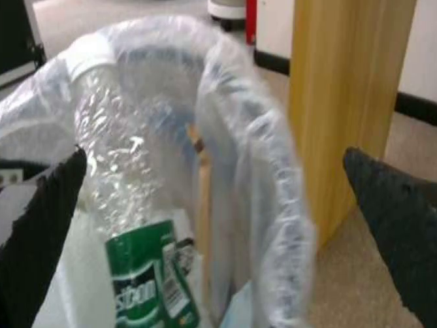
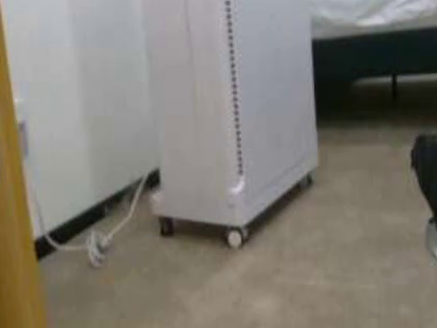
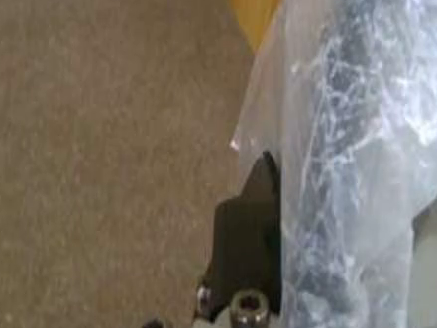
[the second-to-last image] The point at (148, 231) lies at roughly 1.485 m from the camera.
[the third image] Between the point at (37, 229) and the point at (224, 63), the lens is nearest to the point at (37, 229).
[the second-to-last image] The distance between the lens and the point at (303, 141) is 1.516 m.
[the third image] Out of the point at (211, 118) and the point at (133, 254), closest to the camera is the point at (133, 254).
